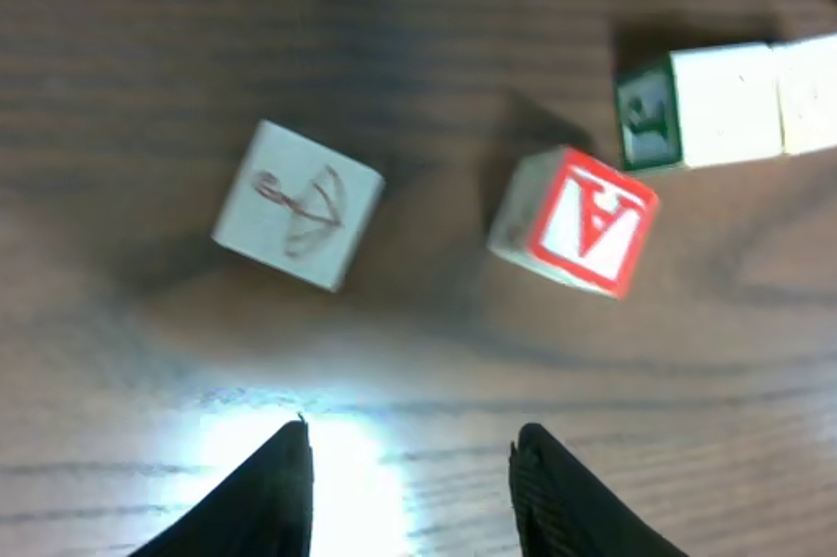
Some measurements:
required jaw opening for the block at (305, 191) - 3.0 centimeters
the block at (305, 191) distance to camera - 12.1 centimeters
